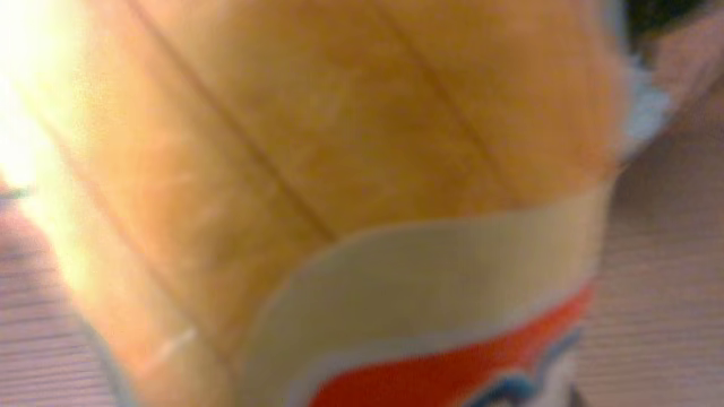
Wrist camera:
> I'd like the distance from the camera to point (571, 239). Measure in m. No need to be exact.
0.10 m
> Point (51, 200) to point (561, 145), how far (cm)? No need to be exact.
14 cm
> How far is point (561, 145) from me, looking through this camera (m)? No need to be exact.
0.10 m
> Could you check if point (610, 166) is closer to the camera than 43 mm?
nope
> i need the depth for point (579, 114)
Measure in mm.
94 mm
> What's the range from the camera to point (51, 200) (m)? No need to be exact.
0.11 m
